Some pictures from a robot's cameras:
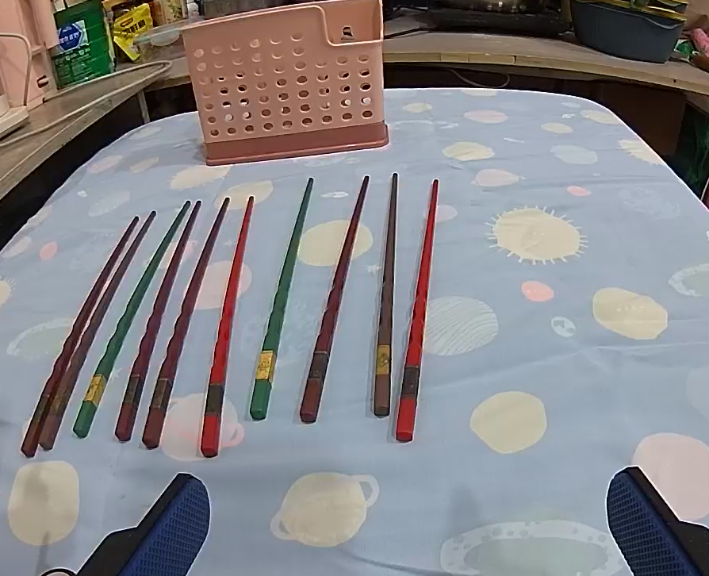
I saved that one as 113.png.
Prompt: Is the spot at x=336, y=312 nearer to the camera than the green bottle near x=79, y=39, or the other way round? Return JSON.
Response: {"estimate": "spot at x=336, y=312"}

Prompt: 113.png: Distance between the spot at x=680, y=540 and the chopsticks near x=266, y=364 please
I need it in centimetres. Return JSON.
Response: {"estimate_cm": 20.4}

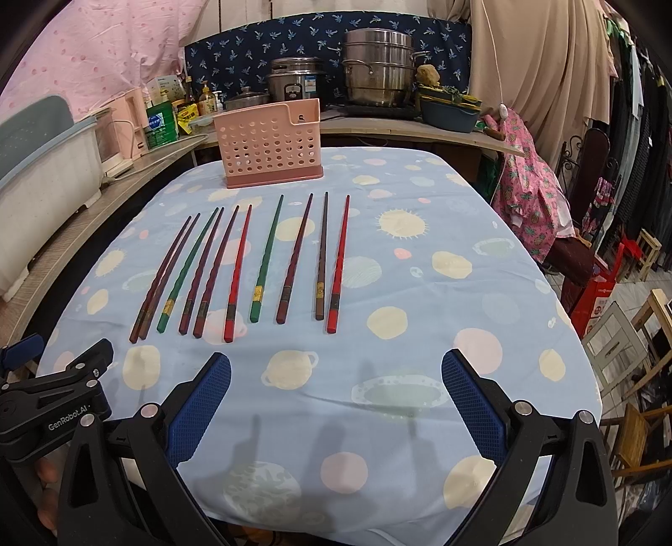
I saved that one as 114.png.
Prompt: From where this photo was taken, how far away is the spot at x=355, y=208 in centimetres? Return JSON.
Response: {"estimate_cm": 35.3}

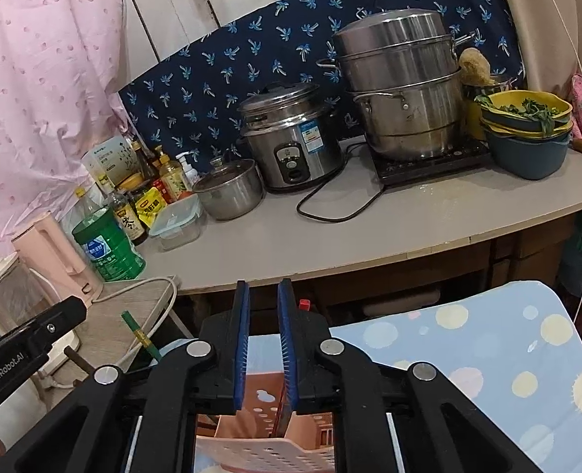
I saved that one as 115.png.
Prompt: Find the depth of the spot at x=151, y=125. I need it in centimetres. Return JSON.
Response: {"estimate_cm": 102.2}

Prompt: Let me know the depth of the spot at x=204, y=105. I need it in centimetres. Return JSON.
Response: {"estimate_cm": 95.5}

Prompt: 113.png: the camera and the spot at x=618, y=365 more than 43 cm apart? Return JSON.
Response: {"estimate": false}

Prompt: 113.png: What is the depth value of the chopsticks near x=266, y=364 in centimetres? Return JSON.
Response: {"estimate_cm": 24.3}

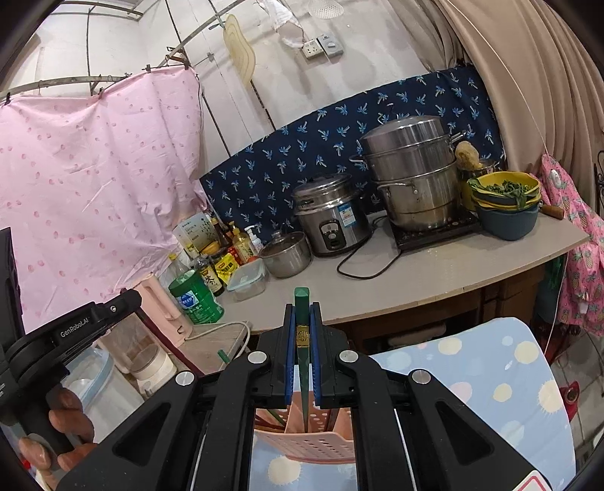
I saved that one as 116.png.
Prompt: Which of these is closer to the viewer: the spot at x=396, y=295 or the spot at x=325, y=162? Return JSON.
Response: {"estimate": "spot at x=396, y=295"}

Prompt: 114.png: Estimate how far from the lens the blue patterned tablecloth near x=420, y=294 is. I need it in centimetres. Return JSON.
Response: {"estimate_cm": 23.6}

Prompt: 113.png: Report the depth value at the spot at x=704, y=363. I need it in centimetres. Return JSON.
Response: {"estimate_cm": 21.2}

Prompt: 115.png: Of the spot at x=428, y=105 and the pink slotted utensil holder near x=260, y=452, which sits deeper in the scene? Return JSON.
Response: {"estimate": "spot at x=428, y=105"}

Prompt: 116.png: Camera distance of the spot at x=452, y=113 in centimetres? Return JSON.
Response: {"estimate_cm": 68.0}

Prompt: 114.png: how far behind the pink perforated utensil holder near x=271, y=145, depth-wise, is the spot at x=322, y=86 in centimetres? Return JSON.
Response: {"estimate_cm": 45.3}

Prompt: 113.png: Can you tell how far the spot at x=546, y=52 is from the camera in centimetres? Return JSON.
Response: {"estimate_cm": 70.5}

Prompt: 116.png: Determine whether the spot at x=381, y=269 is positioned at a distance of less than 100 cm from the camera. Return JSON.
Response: {"estimate": true}

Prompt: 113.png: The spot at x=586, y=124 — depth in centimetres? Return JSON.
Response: {"estimate_cm": 49.5}

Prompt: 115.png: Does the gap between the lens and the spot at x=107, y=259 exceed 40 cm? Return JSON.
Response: {"estimate": true}

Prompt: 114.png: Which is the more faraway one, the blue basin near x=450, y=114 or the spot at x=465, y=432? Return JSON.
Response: {"estimate": "blue basin near x=450, y=114"}

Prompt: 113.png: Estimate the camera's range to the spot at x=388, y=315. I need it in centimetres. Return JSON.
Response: {"estimate_cm": 26.6}

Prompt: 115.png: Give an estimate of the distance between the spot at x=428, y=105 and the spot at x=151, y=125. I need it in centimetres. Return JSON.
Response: {"estimate_cm": 97.9}

